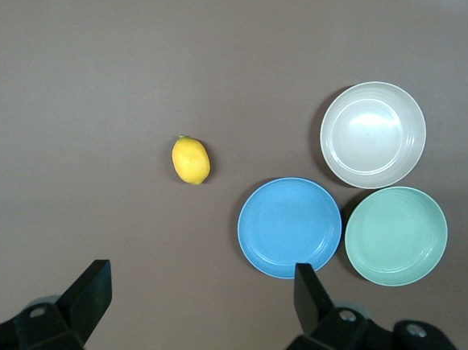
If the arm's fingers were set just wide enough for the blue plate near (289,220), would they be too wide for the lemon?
Yes
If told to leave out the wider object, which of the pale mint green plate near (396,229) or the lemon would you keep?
The lemon
